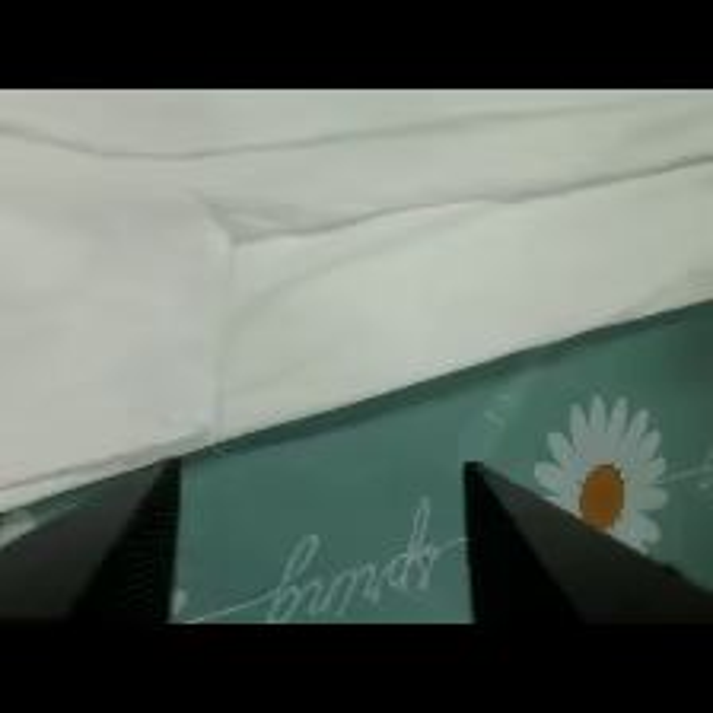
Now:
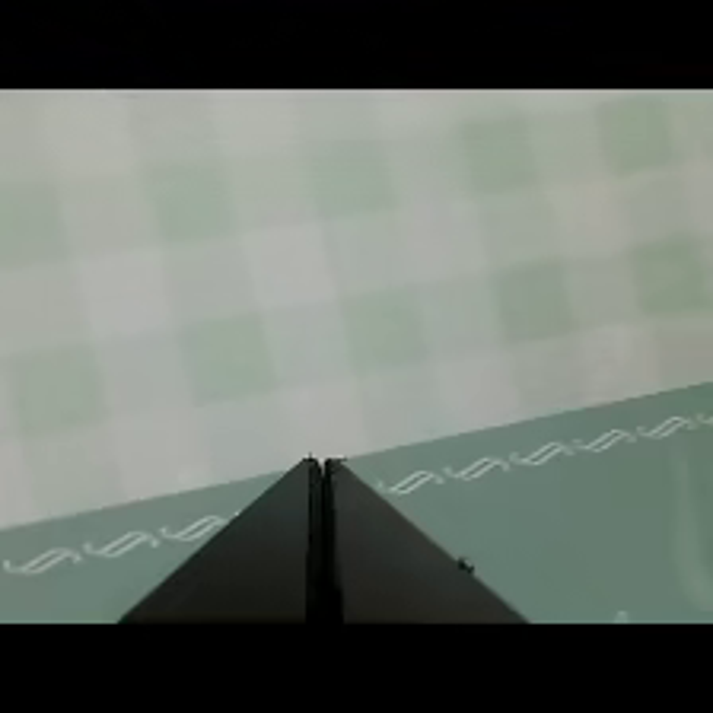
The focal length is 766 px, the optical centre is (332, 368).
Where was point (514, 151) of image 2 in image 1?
out of view
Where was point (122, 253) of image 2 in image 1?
out of view
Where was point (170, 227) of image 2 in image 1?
out of view
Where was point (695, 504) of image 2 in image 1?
[501, 393]
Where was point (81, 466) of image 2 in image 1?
out of view
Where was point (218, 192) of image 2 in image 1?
out of view
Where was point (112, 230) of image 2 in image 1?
out of view
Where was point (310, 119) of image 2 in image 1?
out of view
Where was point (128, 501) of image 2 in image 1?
out of view
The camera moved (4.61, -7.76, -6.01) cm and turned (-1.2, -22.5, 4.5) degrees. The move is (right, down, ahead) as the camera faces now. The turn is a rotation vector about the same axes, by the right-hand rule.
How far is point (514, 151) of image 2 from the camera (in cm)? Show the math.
Same point in image 1: out of view, so can't triangulate
Depth by eye ≈ 37.6 cm
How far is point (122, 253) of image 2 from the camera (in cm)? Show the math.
Same point in image 1: out of view, so can't triangulate
Depth by eye ≈ 34.7 cm
